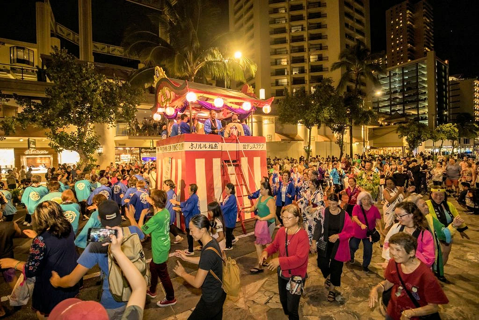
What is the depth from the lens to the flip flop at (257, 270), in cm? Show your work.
Edge pixels: (249, 270), (263, 270)
True size across the line of sight ≈ 28.7 cm
Apparent size = 263 − 249 = 14 px
Focal length ≈ 250 px
Distance from the camera = focal length × true size / apparent size = 250 × 28.7 / 14 = 512.5 cm
